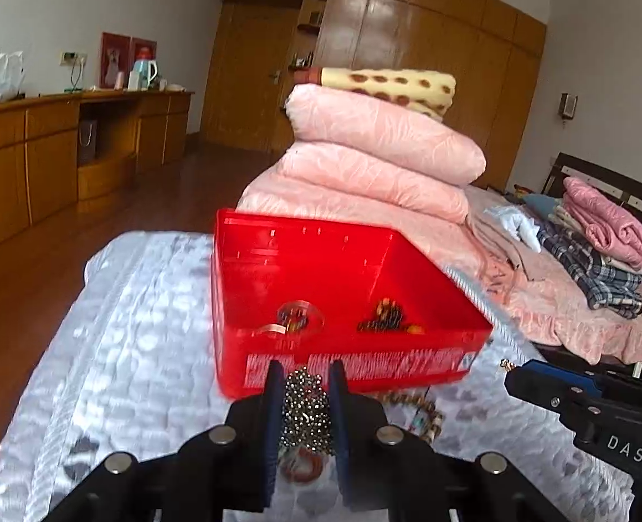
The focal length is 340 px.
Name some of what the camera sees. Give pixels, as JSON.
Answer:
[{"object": "wooden bead bracelet", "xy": [420, 416]}]

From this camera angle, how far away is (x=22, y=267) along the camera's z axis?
39.09 inches

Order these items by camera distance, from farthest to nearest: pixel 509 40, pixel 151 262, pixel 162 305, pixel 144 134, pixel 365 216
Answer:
1. pixel 509 40
2. pixel 144 134
3. pixel 365 216
4. pixel 151 262
5. pixel 162 305

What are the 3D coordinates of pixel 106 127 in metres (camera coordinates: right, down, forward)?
(-1.402, -0.920, 1.812)

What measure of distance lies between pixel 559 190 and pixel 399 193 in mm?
2128

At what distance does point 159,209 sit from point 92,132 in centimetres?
62.7

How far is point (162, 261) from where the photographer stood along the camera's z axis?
382 millimetres

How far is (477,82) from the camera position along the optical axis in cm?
291.2

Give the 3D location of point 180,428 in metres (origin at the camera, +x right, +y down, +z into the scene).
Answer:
(-0.096, 0.113, 0.199)

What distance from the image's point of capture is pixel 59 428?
160 mm

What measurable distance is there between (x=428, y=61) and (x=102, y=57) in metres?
2.903

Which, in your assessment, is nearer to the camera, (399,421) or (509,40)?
(399,421)

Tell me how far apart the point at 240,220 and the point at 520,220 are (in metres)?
1.109

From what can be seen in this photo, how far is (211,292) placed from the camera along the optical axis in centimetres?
35.1

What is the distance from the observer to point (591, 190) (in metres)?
0.997

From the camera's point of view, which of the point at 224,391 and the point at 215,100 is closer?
the point at 224,391

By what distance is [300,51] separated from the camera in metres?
3.188

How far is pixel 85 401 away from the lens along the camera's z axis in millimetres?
188
